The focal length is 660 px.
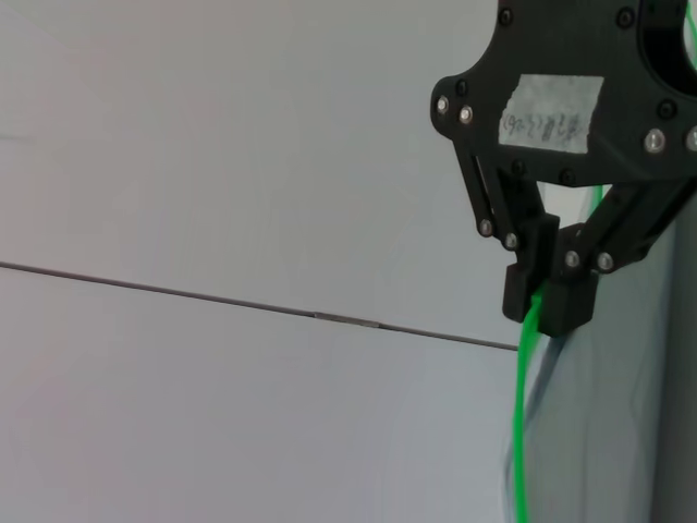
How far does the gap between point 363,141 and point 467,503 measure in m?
0.258

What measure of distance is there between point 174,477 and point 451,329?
212mm

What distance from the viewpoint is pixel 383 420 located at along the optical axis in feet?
1.499

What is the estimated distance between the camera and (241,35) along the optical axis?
449 millimetres

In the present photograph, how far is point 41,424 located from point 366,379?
0.683 feet

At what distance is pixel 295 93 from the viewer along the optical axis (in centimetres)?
45.1

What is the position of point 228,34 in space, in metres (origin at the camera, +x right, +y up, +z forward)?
(-0.076, 0.154, 0.448)

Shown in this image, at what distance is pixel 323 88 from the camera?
0.455 metres

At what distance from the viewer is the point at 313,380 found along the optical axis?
1.481ft

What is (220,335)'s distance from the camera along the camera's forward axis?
44.0 centimetres

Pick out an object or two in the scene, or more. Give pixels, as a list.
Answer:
- pale bag [610, 437]

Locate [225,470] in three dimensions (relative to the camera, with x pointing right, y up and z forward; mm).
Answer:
(-74, -132, 428)

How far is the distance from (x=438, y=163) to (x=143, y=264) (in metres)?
0.214

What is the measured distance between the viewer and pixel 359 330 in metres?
0.463

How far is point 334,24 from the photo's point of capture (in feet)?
1.513
